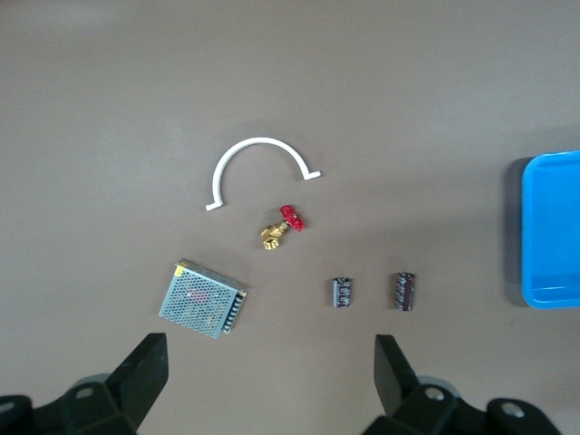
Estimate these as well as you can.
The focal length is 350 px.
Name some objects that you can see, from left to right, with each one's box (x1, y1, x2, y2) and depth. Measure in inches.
- metal power supply: [159, 259, 247, 339]; 23.9 in
- white curved handle: [206, 138, 322, 210]; 23.2 in
- brass valve: [261, 205, 304, 250]; 23.2 in
- black cylindrical capacitor: [334, 277, 352, 307]; 23.9 in
- black cylindrical capacitor: [395, 273, 415, 311]; 23.6 in
- blue plastic tray: [522, 151, 580, 309]; 23.4 in

